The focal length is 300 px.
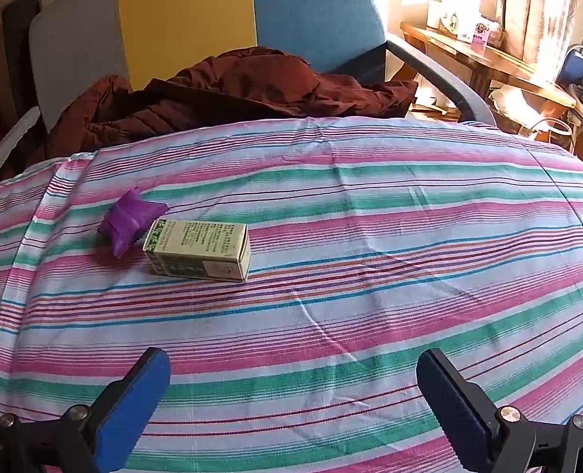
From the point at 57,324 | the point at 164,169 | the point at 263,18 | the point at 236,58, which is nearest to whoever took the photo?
the point at 57,324

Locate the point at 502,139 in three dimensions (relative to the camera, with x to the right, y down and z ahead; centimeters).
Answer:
(31.8, -15.6, 34.8)

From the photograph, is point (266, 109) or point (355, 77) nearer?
point (266, 109)

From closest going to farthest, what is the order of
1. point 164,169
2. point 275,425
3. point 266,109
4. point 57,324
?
point 275,425 < point 57,324 < point 164,169 < point 266,109

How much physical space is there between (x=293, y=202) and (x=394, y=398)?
0.17 meters

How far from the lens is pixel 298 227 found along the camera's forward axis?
237 millimetres

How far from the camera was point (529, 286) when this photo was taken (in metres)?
0.20

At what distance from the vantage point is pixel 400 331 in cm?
18.0

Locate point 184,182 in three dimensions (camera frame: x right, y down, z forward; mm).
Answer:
(-103, -53, 272)

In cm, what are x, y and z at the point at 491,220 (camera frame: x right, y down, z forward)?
(19.6, -2.0, 24.3)

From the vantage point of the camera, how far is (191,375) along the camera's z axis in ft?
0.53

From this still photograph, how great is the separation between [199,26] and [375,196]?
0.73 metres

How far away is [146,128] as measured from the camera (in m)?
0.40

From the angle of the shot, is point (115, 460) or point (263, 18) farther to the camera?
point (263, 18)

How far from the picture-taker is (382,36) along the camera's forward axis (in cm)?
69.5

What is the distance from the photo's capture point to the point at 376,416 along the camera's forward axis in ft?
0.48

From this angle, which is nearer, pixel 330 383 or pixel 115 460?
pixel 115 460

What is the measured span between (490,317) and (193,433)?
0.727 ft

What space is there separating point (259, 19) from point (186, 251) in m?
0.75

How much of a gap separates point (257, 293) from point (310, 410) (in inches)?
3.40

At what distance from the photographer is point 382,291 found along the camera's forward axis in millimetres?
198

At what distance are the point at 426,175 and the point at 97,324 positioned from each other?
32.8 cm

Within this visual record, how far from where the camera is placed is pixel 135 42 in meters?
0.62
